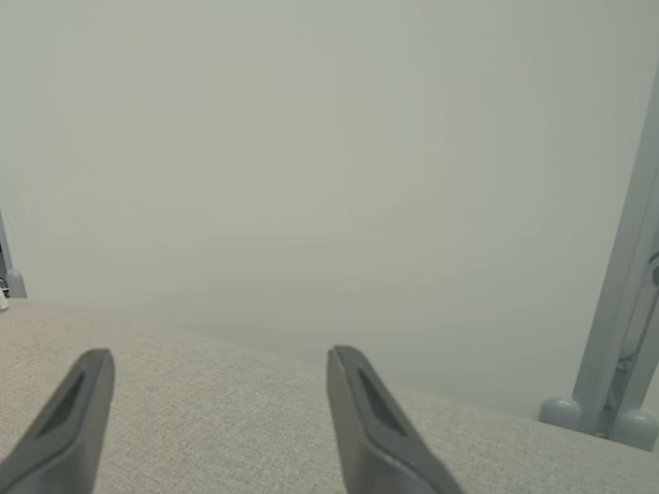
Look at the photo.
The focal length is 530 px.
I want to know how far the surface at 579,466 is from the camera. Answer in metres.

0.329 metres from the camera.

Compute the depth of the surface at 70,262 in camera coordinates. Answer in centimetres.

Roughly 89.4 centimetres from the viewpoint.

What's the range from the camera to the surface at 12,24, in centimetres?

80.1 centimetres from the camera.

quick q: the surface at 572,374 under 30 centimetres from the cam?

No.

